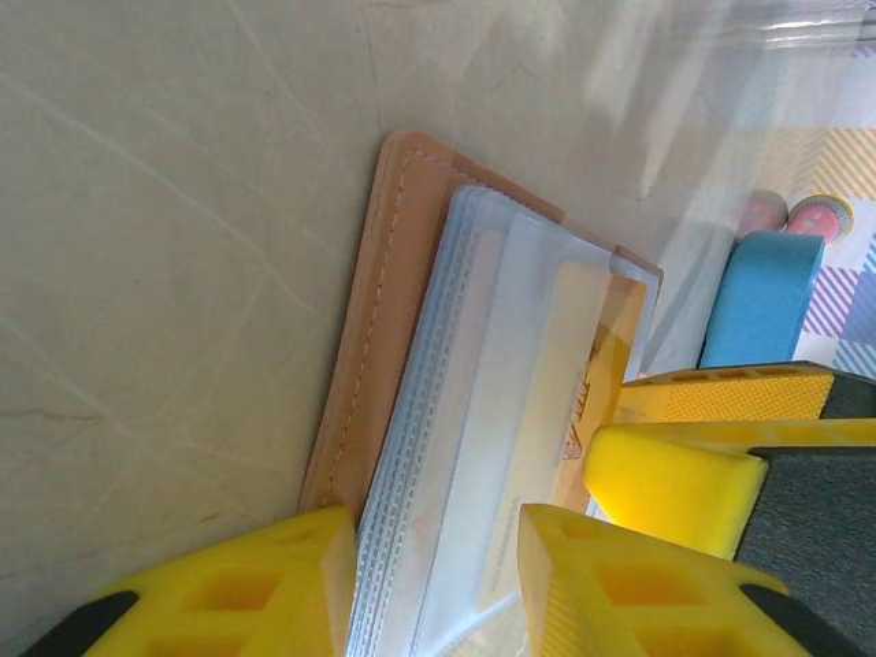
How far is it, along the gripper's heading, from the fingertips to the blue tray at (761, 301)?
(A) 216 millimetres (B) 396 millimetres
A
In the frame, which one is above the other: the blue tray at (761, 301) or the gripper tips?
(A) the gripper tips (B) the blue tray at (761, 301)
B
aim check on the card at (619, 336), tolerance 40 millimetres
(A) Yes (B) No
B
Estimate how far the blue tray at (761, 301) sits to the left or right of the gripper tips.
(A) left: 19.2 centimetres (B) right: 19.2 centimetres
B
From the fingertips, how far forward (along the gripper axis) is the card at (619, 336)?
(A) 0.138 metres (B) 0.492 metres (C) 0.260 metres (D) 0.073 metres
D
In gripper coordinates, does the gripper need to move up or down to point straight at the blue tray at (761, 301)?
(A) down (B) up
A
